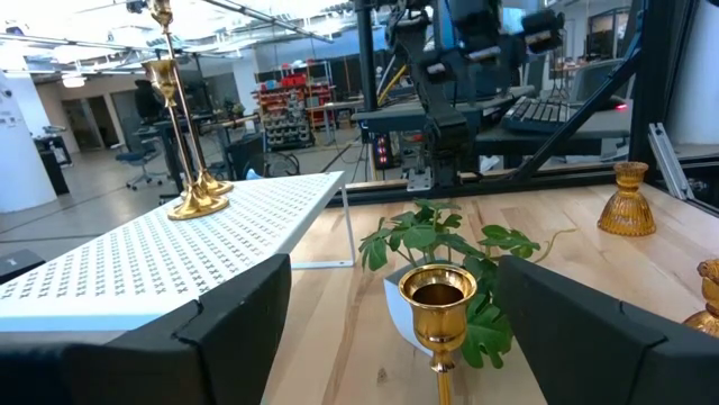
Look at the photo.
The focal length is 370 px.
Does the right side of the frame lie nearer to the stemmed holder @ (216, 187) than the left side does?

no

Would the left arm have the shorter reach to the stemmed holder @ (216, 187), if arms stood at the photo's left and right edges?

yes

